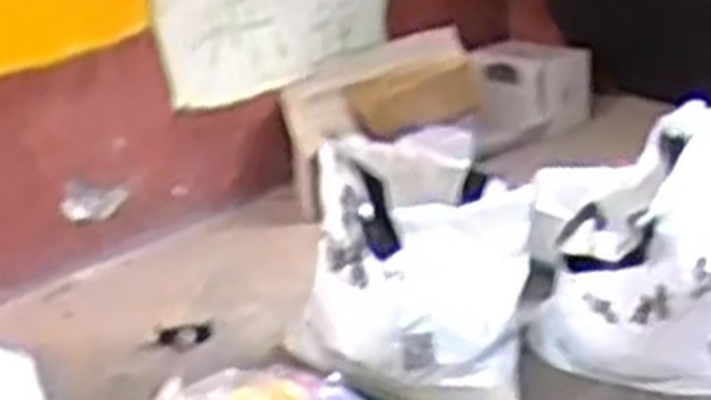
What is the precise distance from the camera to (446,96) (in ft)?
7.22

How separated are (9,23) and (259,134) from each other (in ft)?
1.56

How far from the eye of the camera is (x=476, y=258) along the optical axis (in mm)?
1607

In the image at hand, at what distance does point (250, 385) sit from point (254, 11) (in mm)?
1035

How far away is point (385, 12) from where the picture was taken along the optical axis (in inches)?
101.89

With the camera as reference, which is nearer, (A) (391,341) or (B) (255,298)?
(A) (391,341)

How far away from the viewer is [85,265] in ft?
6.55

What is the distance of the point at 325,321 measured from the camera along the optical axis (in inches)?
58.13

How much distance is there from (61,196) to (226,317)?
38.5cm

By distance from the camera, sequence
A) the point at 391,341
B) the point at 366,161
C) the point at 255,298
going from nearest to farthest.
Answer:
the point at 391,341, the point at 366,161, the point at 255,298

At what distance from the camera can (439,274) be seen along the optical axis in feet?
5.16

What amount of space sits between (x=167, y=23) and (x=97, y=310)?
24.50 inches

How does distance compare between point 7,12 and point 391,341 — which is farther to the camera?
point 7,12

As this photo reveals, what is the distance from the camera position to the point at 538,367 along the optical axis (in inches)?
61.16

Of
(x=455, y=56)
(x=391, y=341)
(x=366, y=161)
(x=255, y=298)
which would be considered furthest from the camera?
(x=455, y=56)

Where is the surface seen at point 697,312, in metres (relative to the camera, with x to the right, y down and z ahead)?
(0.369, 0.121, 1.430)

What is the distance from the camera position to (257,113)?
214.6cm

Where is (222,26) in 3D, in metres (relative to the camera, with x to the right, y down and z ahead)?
(-0.227, -0.296, 2.259)

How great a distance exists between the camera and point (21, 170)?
196.4 cm

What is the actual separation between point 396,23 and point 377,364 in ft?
4.32

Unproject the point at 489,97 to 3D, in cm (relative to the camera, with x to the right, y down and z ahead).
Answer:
(22.8, -17.3, 224.3)

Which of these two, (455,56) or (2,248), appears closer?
(2,248)

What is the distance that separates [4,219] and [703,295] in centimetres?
100.7
